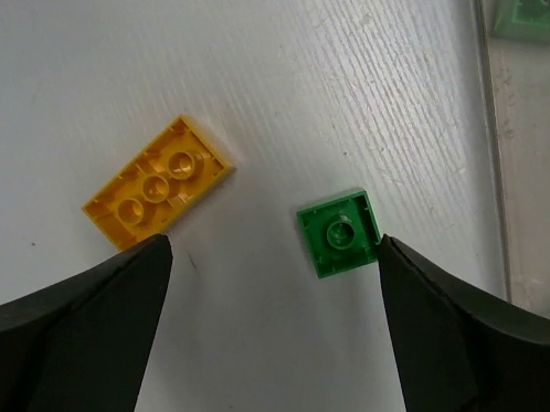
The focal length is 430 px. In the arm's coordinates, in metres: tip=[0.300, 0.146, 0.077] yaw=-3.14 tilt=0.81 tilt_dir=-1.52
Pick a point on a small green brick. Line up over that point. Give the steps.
Small green brick: pixel (339, 228)
Going straight down, the gripper lands at: (285, 222)
Error right in the picture ≈ 0.025 m
Error up in the picture ≈ 0.000 m
Picture right, in the arm's axes = (cos(yaw), sin(yaw)) = (cos(-3.14), sin(-3.14)) = (-1.000, -0.002)
Picture up, in the arm's axes = (-sin(yaw), cos(yaw)) = (0.002, -1.000)
Move = error right * picture right + error up * picture up = 0.025 * (-1.000, -0.002) + 0.000 * (0.002, -1.000) = (-0.025, 0.000) m
Target = tip + move = (0.300, 0.146) + (-0.025, 0.000) = (0.275, 0.146) m
Distance to move = sqrt((-0.025)^2 + 0.000^2) = 0.025 m
Lined up to begin with (within 0.02 m)? 0.025 >= 0.02, so no
